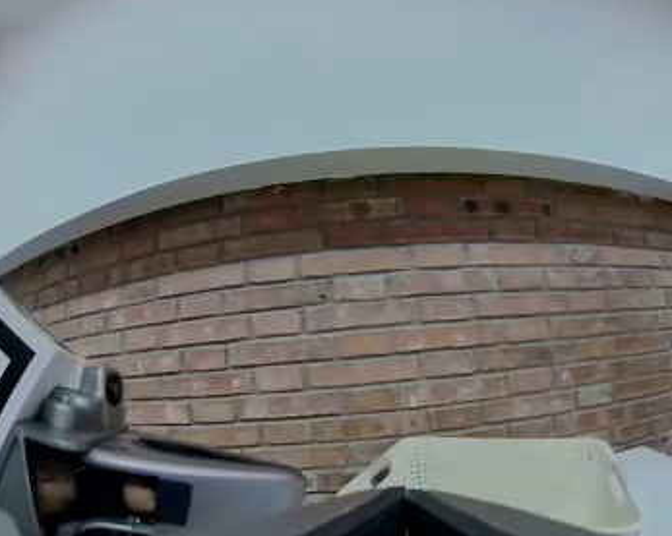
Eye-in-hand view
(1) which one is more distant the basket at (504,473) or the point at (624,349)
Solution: The point at (624,349), it's more distant.
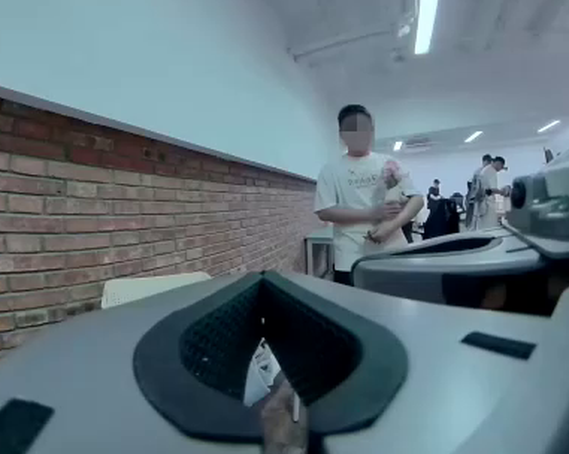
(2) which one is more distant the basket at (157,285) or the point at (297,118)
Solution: The point at (297,118), it's more distant.
